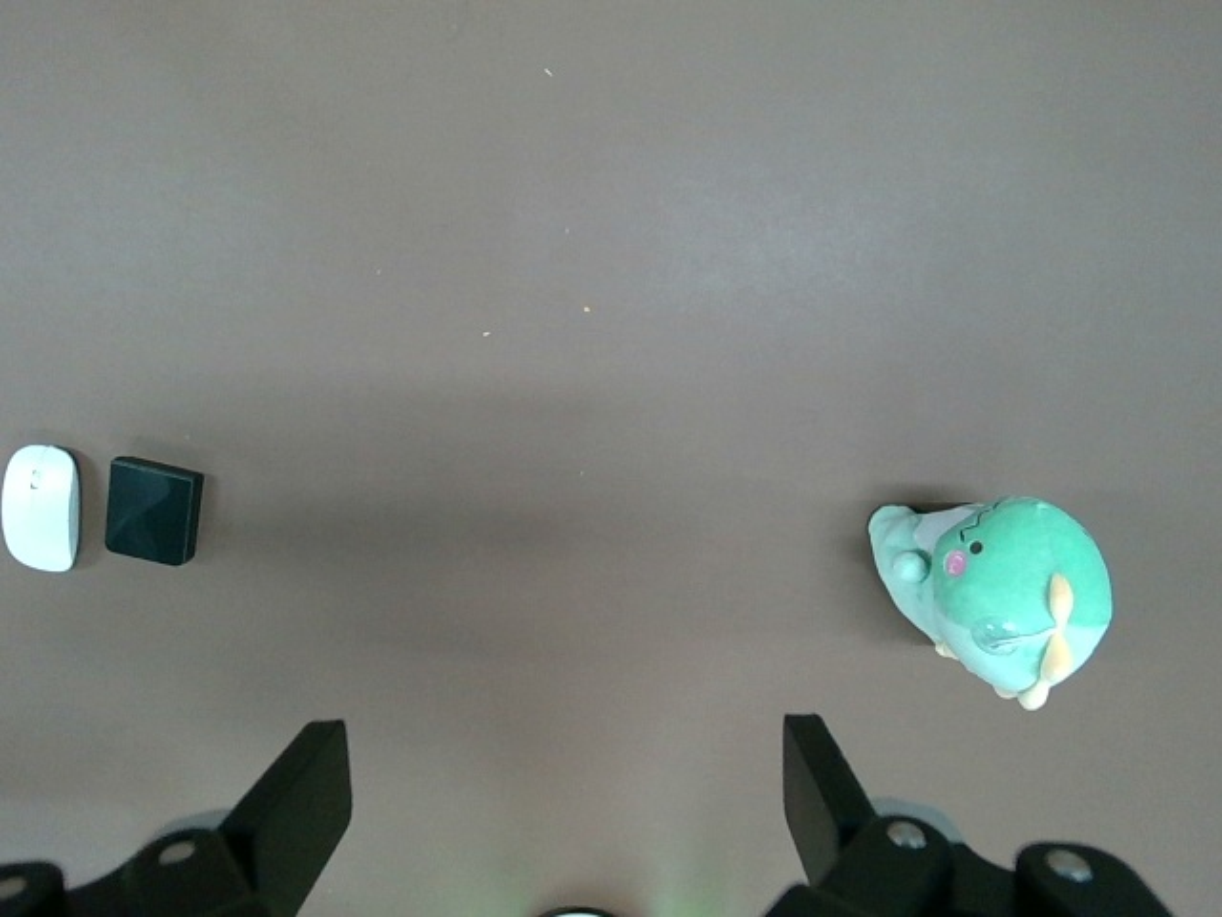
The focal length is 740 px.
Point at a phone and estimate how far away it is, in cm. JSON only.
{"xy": [153, 512], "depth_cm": 62.3}
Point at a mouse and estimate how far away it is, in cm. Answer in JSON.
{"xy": [42, 509], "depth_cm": 62.2}
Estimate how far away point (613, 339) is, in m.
0.595
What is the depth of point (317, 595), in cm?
65.2
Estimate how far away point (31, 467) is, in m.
0.617
